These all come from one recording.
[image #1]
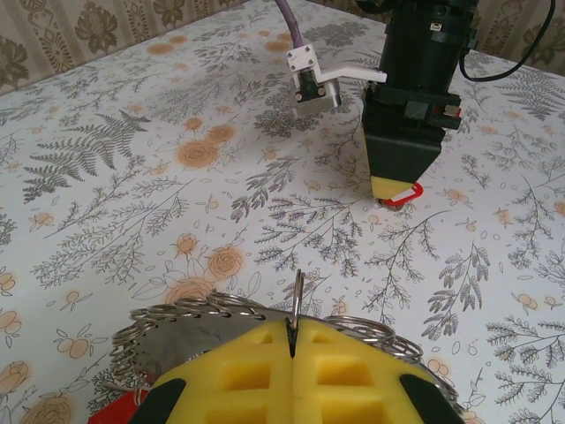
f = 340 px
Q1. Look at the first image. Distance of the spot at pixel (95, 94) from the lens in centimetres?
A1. 43.9 centimeters

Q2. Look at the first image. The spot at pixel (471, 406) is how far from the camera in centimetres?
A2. 21.6 centimeters

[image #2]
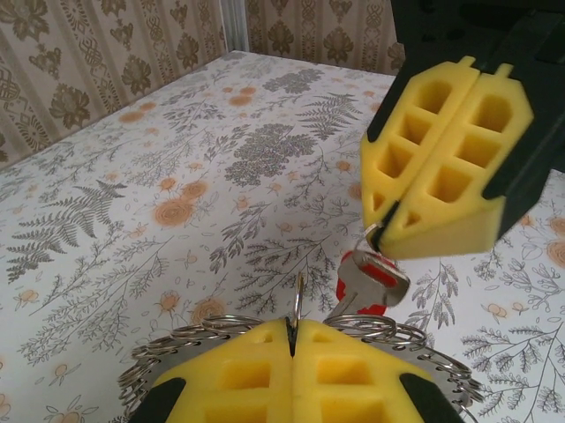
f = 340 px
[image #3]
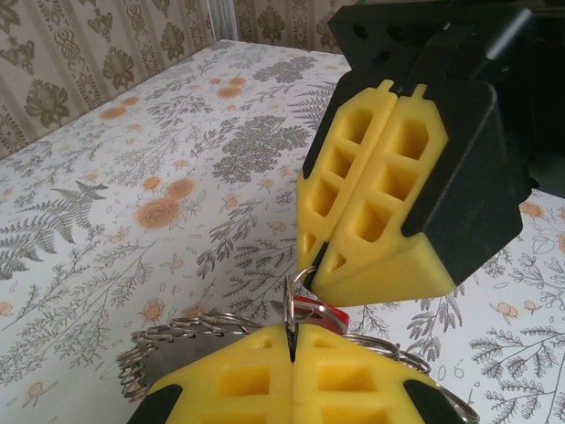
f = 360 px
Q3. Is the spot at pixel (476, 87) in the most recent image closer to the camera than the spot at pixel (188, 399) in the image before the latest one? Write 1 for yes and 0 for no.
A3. 0

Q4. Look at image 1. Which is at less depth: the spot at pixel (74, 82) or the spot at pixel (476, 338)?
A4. the spot at pixel (476, 338)

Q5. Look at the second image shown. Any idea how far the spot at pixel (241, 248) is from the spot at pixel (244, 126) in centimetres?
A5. 24.7 centimeters

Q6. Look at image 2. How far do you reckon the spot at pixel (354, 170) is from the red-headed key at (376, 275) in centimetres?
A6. 32.5 centimeters

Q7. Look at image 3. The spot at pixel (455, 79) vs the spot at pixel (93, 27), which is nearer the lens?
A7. the spot at pixel (455, 79)

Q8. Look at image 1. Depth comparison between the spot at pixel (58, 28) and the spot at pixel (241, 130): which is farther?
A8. the spot at pixel (58, 28)

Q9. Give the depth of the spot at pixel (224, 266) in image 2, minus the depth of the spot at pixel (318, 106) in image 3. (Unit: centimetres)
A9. -19.4 centimeters

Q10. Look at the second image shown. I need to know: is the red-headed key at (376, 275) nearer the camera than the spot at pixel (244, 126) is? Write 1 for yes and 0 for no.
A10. 1

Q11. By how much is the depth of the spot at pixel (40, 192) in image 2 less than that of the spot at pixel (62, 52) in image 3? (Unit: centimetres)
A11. 11.5 centimeters

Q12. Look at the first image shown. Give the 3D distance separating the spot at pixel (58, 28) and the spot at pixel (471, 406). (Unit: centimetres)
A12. 63.6 centimeters

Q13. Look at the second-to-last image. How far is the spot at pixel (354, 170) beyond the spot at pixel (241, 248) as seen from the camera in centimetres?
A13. 8.8 centimeters

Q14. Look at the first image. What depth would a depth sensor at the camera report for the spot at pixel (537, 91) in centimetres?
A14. 48.4 centimeters

